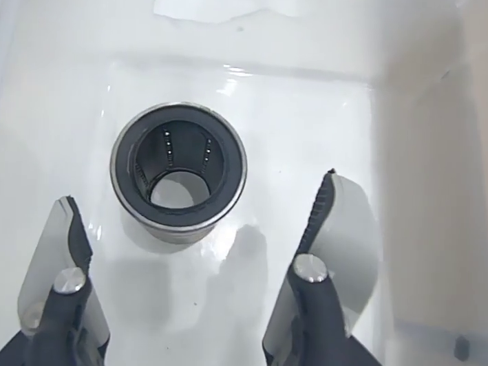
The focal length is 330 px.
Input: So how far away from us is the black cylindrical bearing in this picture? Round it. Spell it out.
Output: Five inches.
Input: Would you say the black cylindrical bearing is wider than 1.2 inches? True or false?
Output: True.
